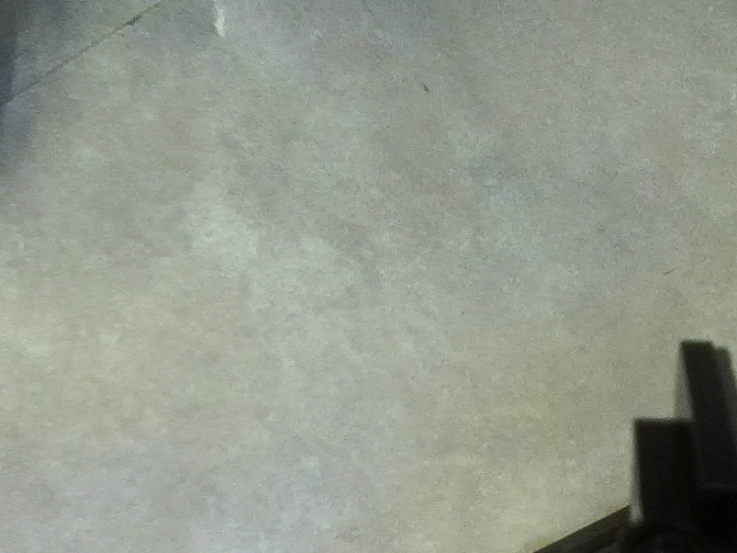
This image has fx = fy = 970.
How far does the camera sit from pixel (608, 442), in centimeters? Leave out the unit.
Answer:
45
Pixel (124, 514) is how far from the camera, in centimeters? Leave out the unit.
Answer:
50
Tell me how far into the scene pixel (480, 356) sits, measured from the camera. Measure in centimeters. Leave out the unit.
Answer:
44
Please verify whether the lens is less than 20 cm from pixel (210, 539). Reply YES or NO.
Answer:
NO
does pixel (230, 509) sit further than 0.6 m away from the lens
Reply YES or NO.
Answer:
NO
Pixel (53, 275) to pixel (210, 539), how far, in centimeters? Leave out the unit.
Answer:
15
